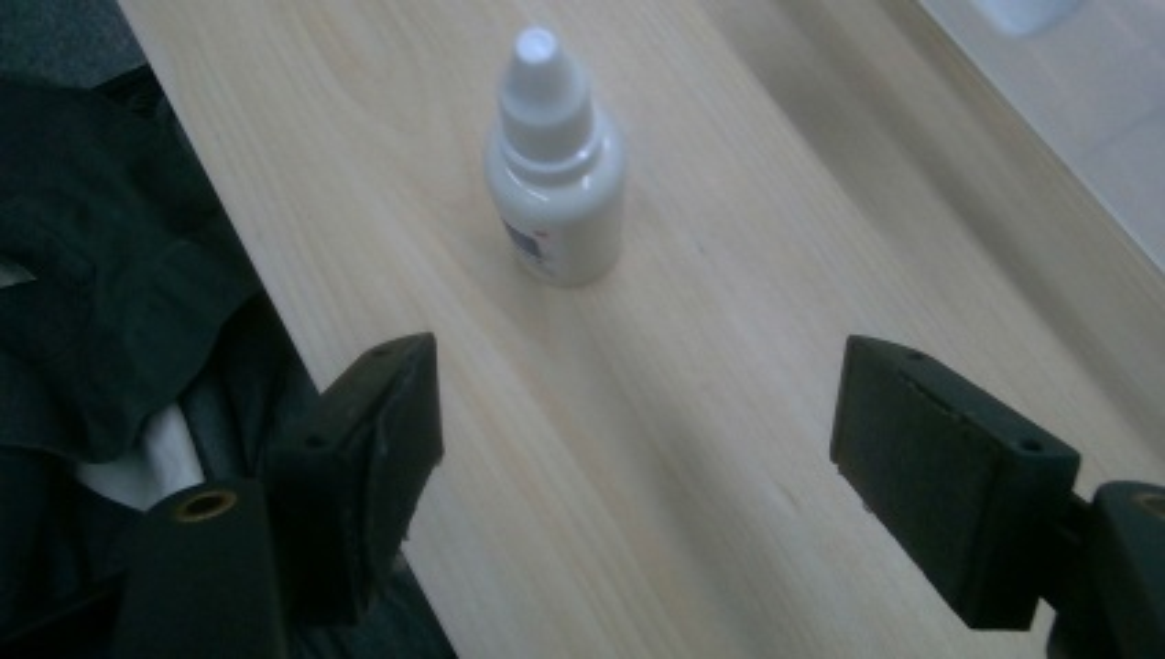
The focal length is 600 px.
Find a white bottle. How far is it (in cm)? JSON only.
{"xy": [556, 157], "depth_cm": 11.0}
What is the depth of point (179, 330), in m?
0.240
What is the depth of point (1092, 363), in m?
0.160
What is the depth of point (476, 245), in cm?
17.3
